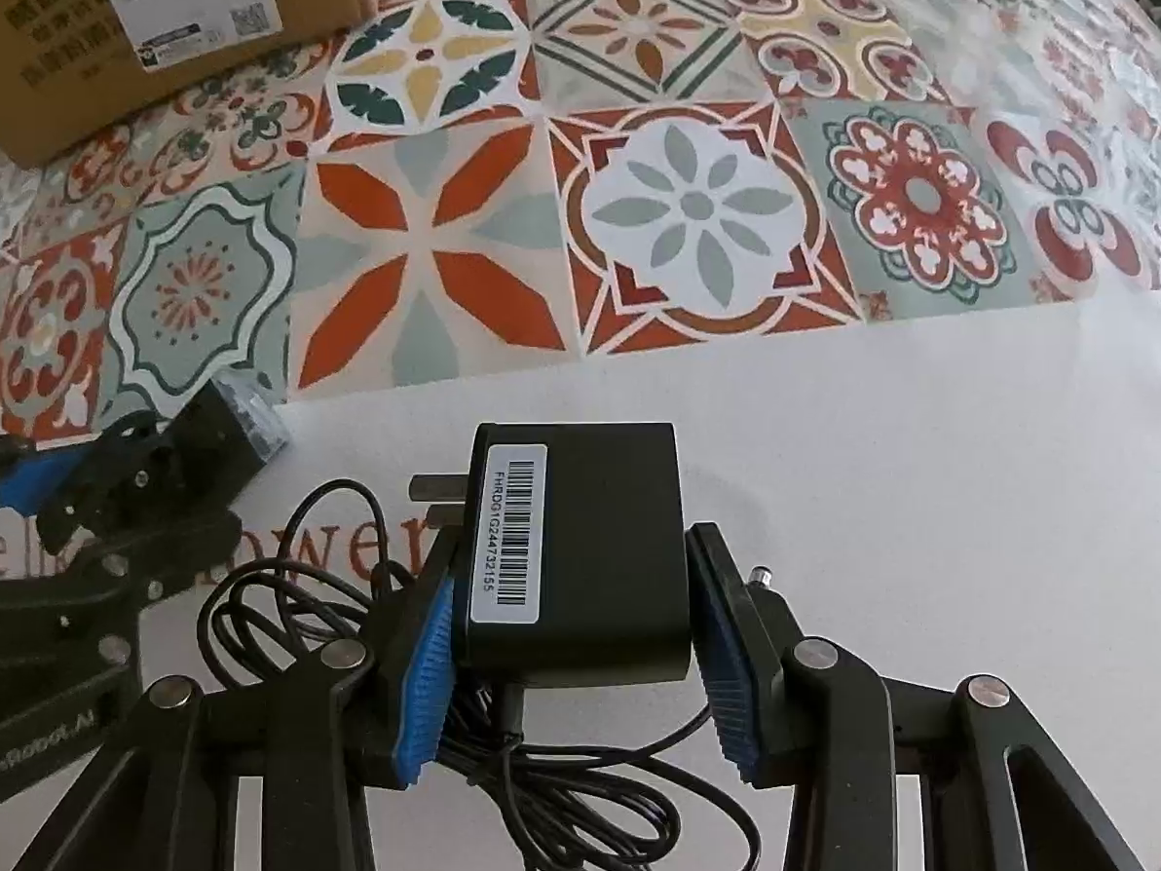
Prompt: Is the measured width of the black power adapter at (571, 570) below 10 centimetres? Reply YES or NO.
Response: YES

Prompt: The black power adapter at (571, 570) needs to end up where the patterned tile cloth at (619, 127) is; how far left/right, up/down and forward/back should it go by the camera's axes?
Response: Right by 1.7 centimetres, up by 12.6 centimetres, forward by 10.2 centimetres

